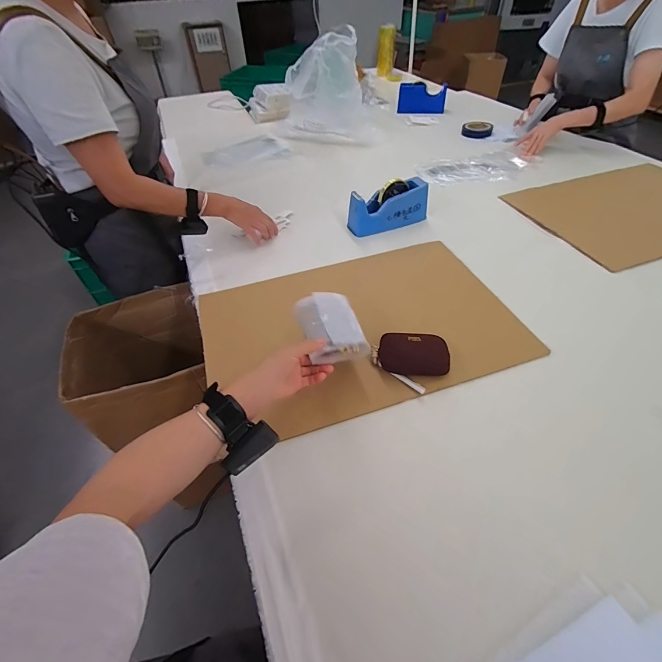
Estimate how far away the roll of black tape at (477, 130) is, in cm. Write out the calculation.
Endpoints: (461, 129), (493, 130)
Real size ≈ 11.8 cm
Size in the image = √((493 - 461)² + (130 - 129)²) = 32 px
Focal length ≈ 350 px
Depth = focal length · real size / size in the image = 350 · 11.8 / 32 = 129.1 cm
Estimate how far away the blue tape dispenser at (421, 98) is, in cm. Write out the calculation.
Endpoints: (398, 98), (445, 98)
Real size ≈ 20.2 cm
Size in the image = 445 - 398 = 47 px
Depth = focal length · real size / size in the image = 350 · 20.2 / 47 = 150.4 cm
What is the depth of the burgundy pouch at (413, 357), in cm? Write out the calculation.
Endpoints: (376, 355), (450, 355)
Real size ≈ 12.6 cm
Size in the image = 450 - 376 = 74 px
Depth = focal length · real size / size in the image = 350 · 12.6 / 74 = 59.6 cm
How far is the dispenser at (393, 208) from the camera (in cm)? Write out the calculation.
Endpoints: (348, 216), (428, 198)
Real size ≈ 20.6 cm
Size in the image = √((428 - 348)² + (216 - 198)²) = 82 px
Depth = focal length · real size / size in the image = 350 · 20.6 / 82 = 87.9 cm
